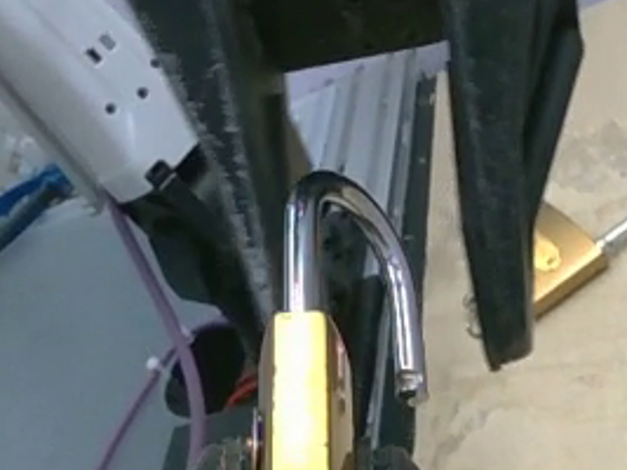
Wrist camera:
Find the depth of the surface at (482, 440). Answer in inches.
Its depth is about 19.2 inches.
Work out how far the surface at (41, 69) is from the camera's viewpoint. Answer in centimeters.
The surface at (41, 69) sits about 48.8 centimeters away.
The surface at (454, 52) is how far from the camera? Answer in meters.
Depth: 0.166 meters.
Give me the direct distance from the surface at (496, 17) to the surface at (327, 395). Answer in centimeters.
Just about 7.3 centimeters.
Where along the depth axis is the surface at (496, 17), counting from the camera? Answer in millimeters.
About 163 millimeters.
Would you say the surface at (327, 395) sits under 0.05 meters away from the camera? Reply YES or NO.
NO
